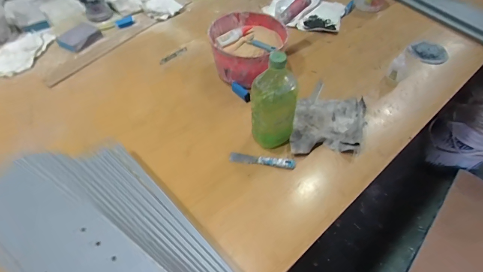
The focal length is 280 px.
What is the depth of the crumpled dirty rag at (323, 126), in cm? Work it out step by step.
Edges: (293, 123), (366, 123)
Actual size ≈ 17.1 cm
Size in the image = 366 - 293 = 73 px
Distance from the camera = focal length * actual size / size in the image = 280 * 17.1 / 73 = 65.6 cm
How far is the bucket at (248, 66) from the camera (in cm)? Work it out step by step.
Edges: (208, 36), (287, 36)
Actual size ≈ 20.8 cm
Size in the image = 287 - 208 = 79 px
Distance from the camera = focal length * actual size / size in the image = 280 * 20.8 / 79 = 73.7 cm
